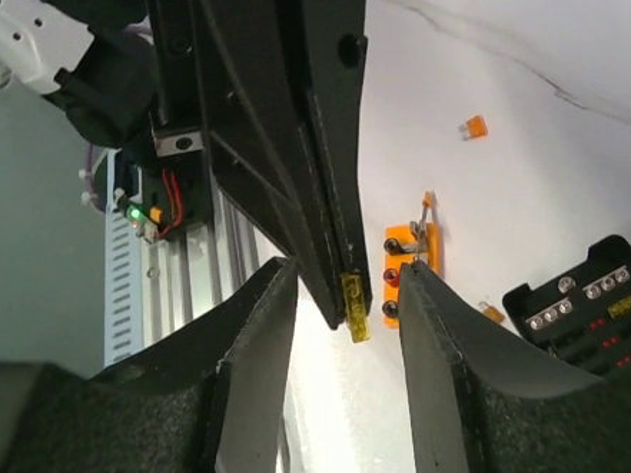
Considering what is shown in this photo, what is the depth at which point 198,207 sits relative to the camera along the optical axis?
1.701 feet

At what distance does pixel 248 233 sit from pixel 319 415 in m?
0.171

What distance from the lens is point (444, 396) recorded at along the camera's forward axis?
7.7 centimetres

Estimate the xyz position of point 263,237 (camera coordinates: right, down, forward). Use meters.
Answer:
(-0.044, 0.001, 0.488)

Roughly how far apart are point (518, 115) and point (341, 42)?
1.014 feet

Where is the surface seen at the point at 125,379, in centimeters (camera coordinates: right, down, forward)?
(-2.3, 1.7, 7.2)

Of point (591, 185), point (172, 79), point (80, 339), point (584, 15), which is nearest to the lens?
point (172, 79)

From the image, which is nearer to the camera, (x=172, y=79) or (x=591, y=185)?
(x=172, y=79)

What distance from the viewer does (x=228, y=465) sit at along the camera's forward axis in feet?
0.228

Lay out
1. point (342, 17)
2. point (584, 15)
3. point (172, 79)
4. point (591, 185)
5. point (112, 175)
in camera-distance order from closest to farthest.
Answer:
point (342, 17) → point (172, 79) → point (591, 185) → point (584, 15) → point (112, 175)

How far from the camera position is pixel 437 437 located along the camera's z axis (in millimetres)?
86

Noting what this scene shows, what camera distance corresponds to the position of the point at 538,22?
1.502 ft

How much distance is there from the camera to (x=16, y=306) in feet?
1.922

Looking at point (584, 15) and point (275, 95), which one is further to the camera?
point (584, 15)

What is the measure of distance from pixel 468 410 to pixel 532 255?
345 mm

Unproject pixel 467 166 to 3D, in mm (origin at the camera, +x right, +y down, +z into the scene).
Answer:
(119, -55, 431)

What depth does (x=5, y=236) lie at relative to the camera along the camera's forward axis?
644 mm

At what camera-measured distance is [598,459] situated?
1.51 inches

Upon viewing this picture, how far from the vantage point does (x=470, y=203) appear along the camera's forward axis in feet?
1.371

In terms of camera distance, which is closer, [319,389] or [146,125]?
[319,389]

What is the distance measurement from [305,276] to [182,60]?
8.2 centimetres

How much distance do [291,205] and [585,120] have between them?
324 mm

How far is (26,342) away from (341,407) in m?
0.334
